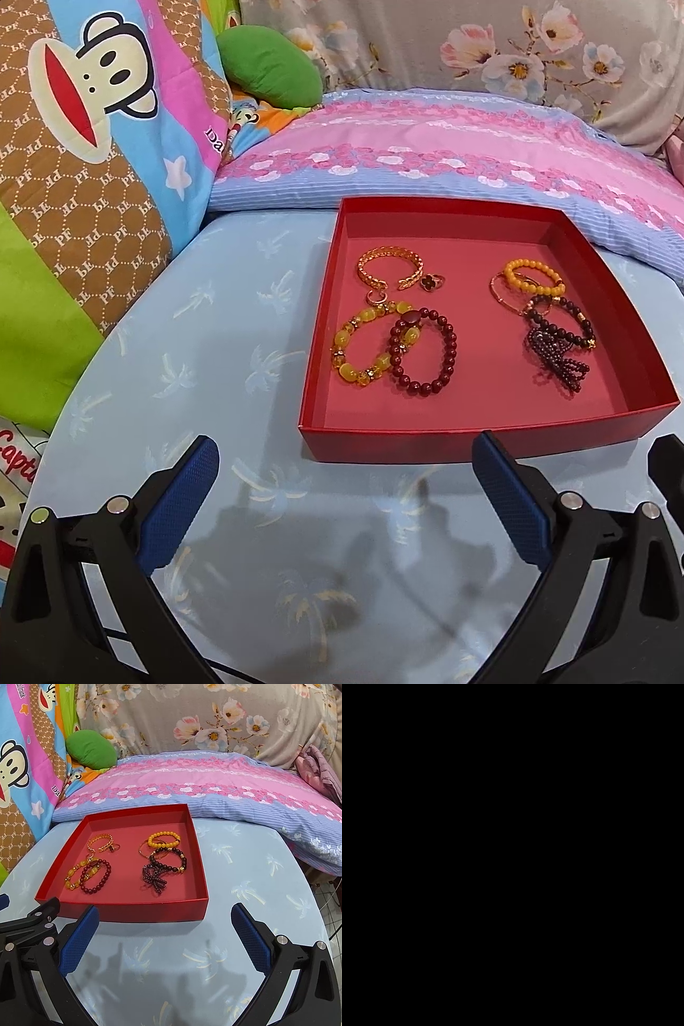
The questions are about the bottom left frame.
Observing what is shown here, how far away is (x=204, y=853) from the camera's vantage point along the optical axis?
0.948 ft

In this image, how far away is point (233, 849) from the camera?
0.292 m

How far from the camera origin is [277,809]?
0.352 metres

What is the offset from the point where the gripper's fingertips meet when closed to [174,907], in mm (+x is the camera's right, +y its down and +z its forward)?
(8, 14, 40)

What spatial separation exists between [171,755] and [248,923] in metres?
1.076

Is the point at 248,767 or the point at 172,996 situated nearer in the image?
the point at 172,996

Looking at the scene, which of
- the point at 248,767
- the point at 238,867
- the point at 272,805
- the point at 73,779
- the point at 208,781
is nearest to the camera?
the point at 238,867

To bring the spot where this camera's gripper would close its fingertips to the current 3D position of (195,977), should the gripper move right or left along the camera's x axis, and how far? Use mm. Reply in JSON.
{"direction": "right", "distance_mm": 33}

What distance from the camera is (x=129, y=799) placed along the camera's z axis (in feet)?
1.375

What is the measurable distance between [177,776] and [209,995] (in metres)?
0.628

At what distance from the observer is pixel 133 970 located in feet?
0.492

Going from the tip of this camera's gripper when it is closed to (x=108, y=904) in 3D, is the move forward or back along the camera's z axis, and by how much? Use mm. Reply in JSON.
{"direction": "forward", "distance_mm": 36}

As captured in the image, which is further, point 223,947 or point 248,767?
point 248,767

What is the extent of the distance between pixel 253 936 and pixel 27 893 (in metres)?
0.386

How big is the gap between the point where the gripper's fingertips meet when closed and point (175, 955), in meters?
0.083

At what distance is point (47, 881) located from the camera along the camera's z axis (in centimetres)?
20.1

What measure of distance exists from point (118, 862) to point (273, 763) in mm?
1151

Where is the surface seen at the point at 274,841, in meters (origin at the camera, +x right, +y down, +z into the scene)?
(0.227, -0.032, 0.306)

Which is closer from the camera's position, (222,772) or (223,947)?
(223,947)

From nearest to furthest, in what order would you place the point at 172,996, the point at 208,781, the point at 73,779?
the point at 172,996 < the point at 208,781 < the point at 73,779

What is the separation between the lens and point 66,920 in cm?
19.8

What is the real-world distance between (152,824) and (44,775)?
459 mm

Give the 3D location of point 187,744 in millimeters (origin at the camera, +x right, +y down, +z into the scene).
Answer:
(116, -746, 909)

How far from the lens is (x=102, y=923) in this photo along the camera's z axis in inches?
7.73

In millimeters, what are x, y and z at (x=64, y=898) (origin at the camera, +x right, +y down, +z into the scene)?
(-179, 73, 226)

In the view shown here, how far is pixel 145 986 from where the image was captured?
0.135m
